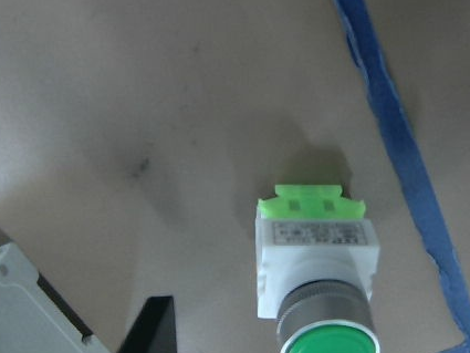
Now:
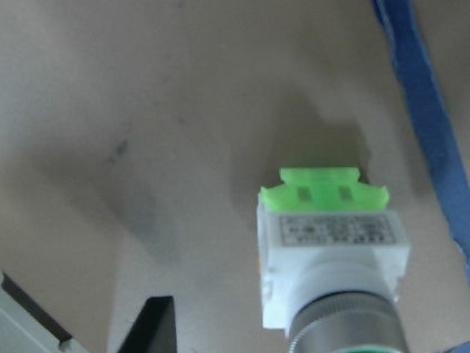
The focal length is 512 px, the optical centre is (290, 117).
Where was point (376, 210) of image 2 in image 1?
[353, 219]
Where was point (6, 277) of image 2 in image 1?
[40, 275]
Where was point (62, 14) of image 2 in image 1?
[103, 56]
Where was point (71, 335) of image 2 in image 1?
[92, 332]
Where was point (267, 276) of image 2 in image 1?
[261, 270]
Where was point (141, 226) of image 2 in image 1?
[157, 232]
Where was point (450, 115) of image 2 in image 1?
[418, 141]
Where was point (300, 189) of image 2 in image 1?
[291, 201]
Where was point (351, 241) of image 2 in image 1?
[330, 242]
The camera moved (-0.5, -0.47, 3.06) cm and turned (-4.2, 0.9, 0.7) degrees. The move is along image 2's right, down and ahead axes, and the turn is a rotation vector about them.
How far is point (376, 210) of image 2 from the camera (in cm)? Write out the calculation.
Match in image 1: (353, 219)
Lens distortion: small
Corrected for the turn = (353, 219) rotated by (4.2, -0.9, -0.7) degrees = (345, 180)
Disparity in x = 345 − 376 = -31 px
Pixels from centre = 345 − 290 = 55 px
Depth = (focal length × move right − pixels from centre × move ahead) / disparity = (512 × (-0.5) − 55 × 3.06) / (-31) = (-256 − 168.3) / (-31) = -424.3 / (-31) = 13.7 cm
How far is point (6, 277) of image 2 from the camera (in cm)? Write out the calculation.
Match in image 1: (40, 275)
Lens distortion: small
Corrected for the turn = (40, 275) rotated by (4.2, -0.9, -0.7) degrees = (37, 239)
Disparity in y = 239 − 277 = -38 px
Pixels from centre = 239 − 117 = 122 px
Depth = (focal length × move down − pixels from centre × move ahead) / disparity = (512 × (-0.47) − 122 × 3.06) / (-38) = (-240.64 − 373.32) / (-38) = -613.96 / (-38) = 16.2 cm
